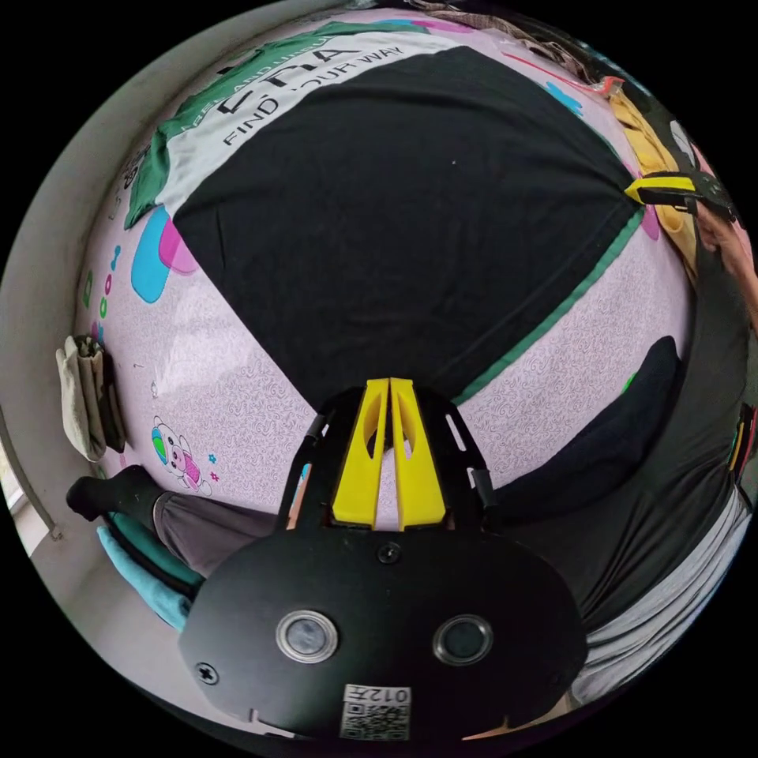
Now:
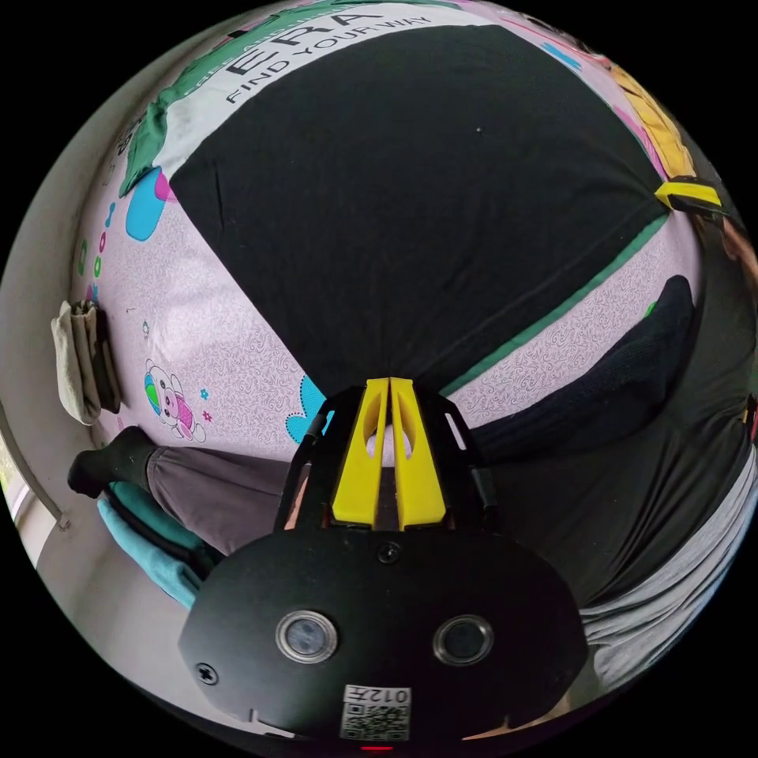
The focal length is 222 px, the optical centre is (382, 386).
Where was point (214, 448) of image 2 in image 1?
[221, 500]
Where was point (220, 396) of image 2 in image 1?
[228, 463]
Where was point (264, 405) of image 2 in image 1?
[269, 476]
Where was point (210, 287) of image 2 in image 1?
[217, 369]
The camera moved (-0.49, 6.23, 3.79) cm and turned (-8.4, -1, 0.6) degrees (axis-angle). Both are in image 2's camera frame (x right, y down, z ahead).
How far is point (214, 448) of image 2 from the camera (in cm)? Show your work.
Match in image 1: (221, 500)
Lens distortion: too large to triangulate
Depth by eye ≈ 30.1 cm
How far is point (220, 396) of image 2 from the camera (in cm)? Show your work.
Match in image 1: (228, 463)
Lens distortion: too large to triangulate
Depth by eye ≈ 26.0 cm
